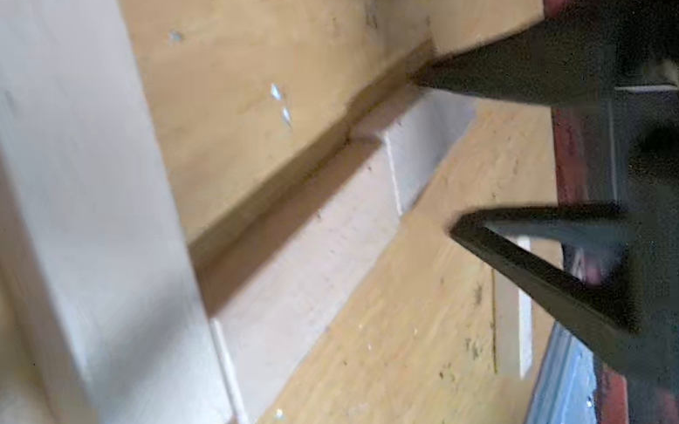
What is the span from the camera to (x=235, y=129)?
0.140 meters

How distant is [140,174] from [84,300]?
22 mm

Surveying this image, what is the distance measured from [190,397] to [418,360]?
6.14 inches

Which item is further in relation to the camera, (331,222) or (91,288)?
(331,222)

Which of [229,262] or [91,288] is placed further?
[229,262]

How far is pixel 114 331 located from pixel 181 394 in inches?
0.87

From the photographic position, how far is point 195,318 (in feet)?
0.386

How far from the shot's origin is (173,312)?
111 millimetres

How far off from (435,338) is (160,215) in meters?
0.194

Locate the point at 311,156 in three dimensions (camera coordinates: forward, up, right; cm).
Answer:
(17.3, 1.6, -0.9)

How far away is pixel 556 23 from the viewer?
0.576 ft

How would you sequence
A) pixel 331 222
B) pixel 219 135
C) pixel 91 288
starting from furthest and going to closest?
pixel 331 222 > pixel 219 135 > pixel 91 288

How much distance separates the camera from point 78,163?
0.295 feet

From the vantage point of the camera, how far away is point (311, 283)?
6.24 inches

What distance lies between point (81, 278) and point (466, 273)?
24.4 cm

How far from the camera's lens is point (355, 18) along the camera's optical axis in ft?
0.632

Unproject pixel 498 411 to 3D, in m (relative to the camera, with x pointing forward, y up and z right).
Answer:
(0.372, -0.107, 0.089)

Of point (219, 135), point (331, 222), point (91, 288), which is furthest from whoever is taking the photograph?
point (331, 222)

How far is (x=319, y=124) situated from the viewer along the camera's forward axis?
17.6 cm

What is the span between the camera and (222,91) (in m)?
0.135

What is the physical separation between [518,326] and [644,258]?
200 millimetres

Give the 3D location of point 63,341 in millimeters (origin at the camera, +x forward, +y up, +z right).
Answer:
(93, -20, -45)
